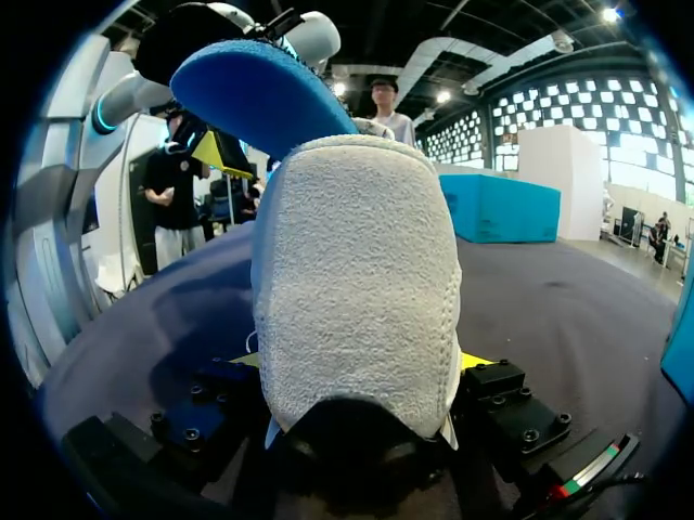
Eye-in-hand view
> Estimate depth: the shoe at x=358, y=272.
6 centimeters
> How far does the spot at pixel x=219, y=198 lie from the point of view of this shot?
295 centimeters
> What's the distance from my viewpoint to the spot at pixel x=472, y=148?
534 centimeters
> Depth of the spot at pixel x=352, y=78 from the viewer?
439 centimeters
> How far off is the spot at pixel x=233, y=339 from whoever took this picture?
16 centimeters
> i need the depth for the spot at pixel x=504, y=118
407 centimeters
